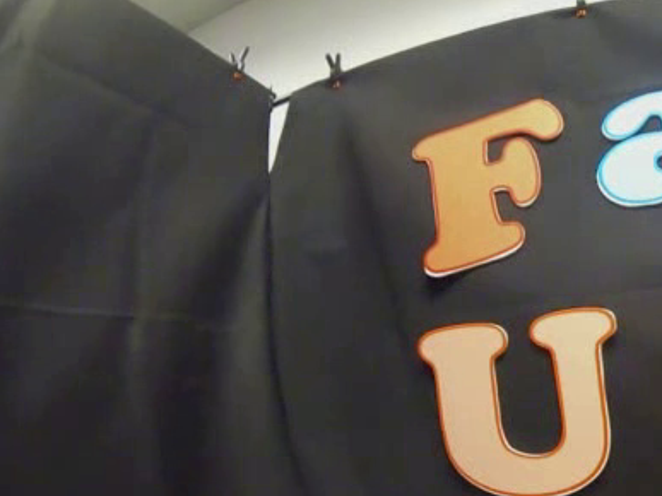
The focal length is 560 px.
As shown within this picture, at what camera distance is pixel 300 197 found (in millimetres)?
1098

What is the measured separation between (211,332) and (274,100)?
647mm

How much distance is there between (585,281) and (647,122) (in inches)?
11.68

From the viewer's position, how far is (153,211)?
868 mm

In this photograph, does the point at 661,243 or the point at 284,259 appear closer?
the point at 661,243

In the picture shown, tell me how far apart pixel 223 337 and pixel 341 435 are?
0.904 ft

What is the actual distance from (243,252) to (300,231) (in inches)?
4.64

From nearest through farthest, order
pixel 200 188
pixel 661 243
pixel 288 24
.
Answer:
pixel 661 243
pixel 200 188
pixel 288 24

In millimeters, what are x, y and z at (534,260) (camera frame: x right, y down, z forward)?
(292, 19, 750)

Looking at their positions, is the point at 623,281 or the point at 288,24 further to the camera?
the point at 288,24

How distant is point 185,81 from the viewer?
998 millimetres

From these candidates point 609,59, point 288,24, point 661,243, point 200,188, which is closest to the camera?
point 661,243

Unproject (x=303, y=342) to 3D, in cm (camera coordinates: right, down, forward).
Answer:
(-5.3, 18.6, 98.3)

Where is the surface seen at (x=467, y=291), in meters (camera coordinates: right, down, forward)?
(0.208, 0.075, 0.810)

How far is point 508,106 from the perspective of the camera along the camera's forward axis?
87.3cm

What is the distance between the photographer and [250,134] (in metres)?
1.147

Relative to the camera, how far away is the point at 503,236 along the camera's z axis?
79.3cm

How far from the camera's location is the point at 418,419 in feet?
2.732

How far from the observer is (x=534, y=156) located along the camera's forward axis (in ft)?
2.641

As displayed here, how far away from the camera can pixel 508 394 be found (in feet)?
2.398

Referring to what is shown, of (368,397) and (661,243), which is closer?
(661,243)

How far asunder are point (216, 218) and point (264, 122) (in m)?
0.330

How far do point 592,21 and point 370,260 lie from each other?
628mm
